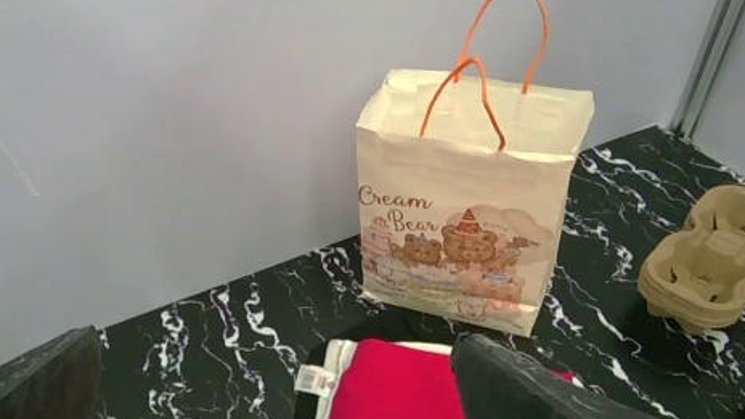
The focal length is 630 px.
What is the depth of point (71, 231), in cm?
72.2
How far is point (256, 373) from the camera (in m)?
0.759
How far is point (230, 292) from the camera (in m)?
0.858
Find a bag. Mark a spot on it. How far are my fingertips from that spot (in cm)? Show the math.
Where the fingertips would meet: pixel (275, 347), depth ≈ 14.9 cm
Bag: pixel (464, 162), depth ≈ 59.8 cm
Forward = object depth - fingertip depth = 59.8 - 14.9 = 44.9 cm
Right of the fingertips ≈ 17.5 cm
Down from the fingertips ≈ -11.8 cm
Distance = √(forward² + right² + down²) = √(44.9² + 17.5² + (-11.8)²) = 49.6 cm
